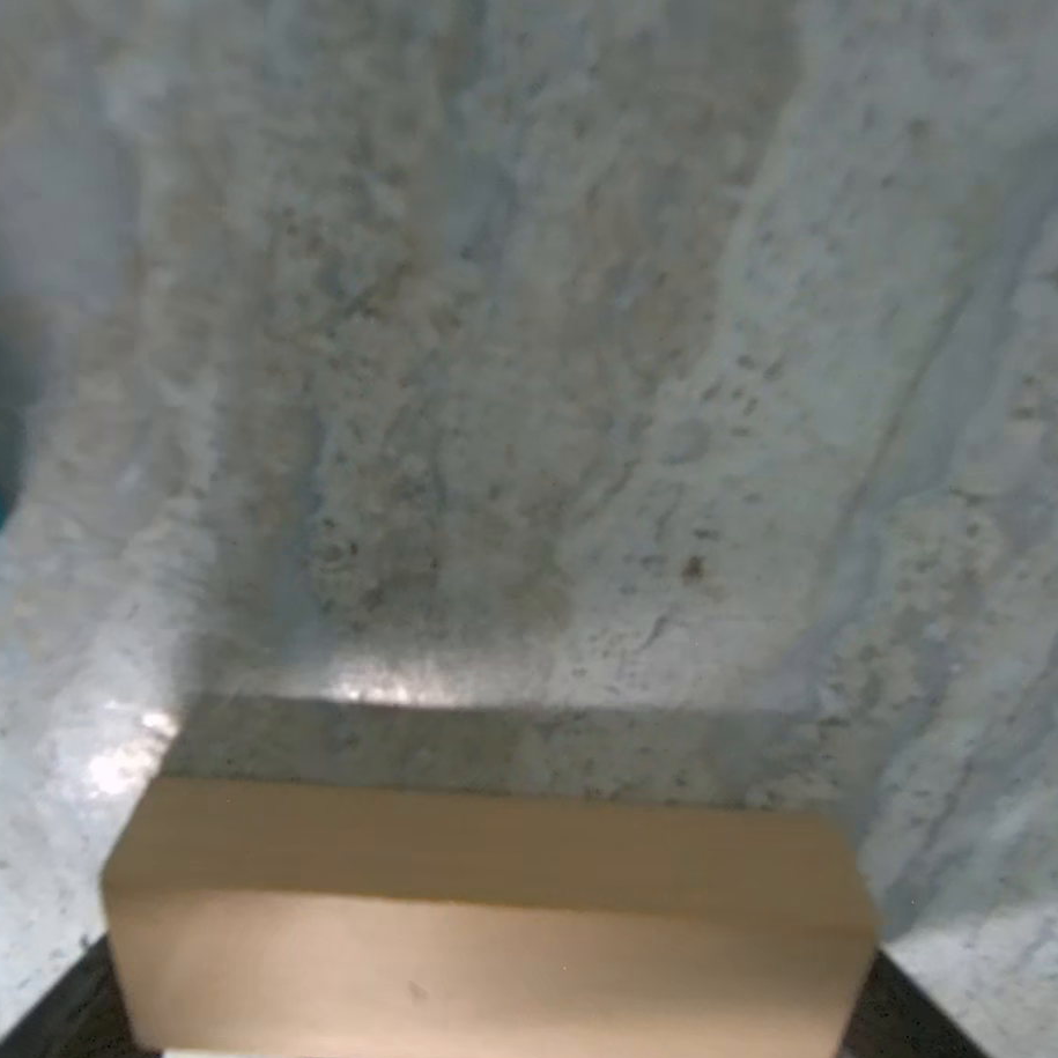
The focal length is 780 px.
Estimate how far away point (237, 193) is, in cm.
6.3
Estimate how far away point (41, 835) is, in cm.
9.2
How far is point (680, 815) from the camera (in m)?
0.083
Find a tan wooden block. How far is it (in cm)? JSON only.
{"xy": [360, 926], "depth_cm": 7.4}
